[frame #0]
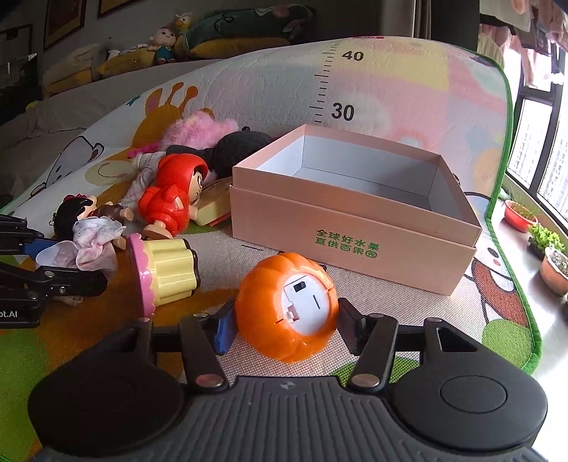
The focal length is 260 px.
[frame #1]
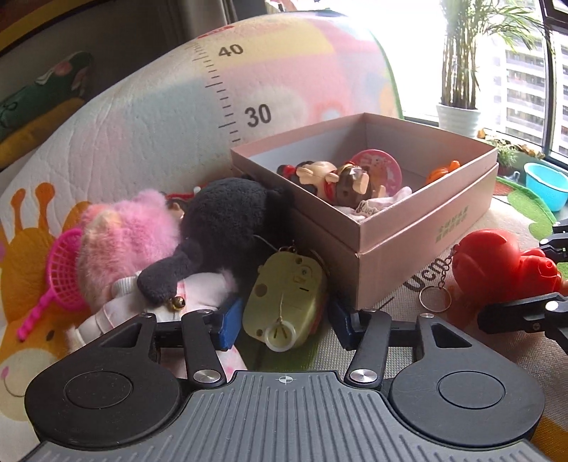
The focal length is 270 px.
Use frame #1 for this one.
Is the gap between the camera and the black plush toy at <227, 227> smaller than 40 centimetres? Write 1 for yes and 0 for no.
1
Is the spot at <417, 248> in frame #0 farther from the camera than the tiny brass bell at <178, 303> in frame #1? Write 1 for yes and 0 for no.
1
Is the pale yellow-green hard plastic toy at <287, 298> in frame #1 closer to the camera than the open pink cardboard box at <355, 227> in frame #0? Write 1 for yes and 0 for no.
1
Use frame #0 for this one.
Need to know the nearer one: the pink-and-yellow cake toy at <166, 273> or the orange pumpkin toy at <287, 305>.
The orange pumpkin toy
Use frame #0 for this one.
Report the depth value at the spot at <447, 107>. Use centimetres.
28.6 centimetres
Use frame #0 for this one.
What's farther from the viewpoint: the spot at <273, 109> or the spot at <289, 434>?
The spot at <273, 109>
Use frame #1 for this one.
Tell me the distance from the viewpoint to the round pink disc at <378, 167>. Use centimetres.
23.2 centimetres
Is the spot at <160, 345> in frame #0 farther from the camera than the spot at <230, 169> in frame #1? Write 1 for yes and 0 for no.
0
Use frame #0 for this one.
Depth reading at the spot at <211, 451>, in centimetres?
3.4 centimetres
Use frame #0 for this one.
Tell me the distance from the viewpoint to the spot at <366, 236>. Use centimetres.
18.5 centimetres
